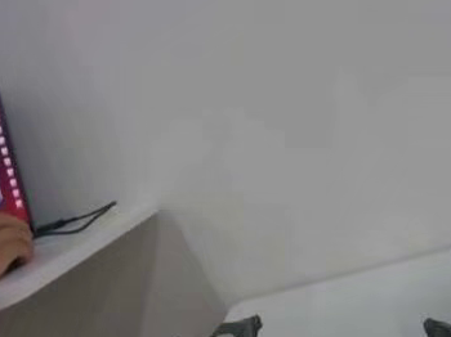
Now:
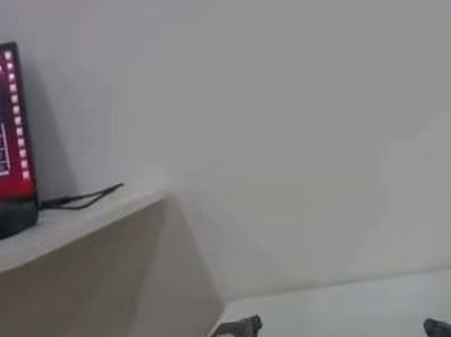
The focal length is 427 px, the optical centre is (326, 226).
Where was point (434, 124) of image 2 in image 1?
[414, 112]
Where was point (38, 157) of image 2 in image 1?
[29, 183]
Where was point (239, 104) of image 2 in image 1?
[220, 112]
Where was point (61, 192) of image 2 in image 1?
[56, 215]
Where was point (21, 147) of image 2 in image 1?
[11, 177]
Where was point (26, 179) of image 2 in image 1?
[19, 207]
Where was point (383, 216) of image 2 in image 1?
[373, 207]
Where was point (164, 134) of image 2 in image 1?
[150, 149]
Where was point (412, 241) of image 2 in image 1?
[404, 228]
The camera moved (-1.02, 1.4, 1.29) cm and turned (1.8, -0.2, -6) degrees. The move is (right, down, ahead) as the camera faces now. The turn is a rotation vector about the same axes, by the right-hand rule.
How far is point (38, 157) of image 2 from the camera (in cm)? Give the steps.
Match in image 1: (29, 183)
Lens distortion: small
Without the rotation = (29, 183) rotated by (-1.8, 0.2, 6) degrees = (38, 166)
Parallax in y = 166 - 157 = 9 px, too small to triangulate
Depth by eye ~ 69.9 cm
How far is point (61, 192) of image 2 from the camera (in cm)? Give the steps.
Match in image 1: (56, 215)
Lens distortion: small
Without the rotation = (56, 215) rotated by (-1.8, 0.2, 6) degrees = (60, 200)
Parallax in y = 200 - 192 = 8 px, too small to triangulate
Depth by eye ~ 70.3 cm
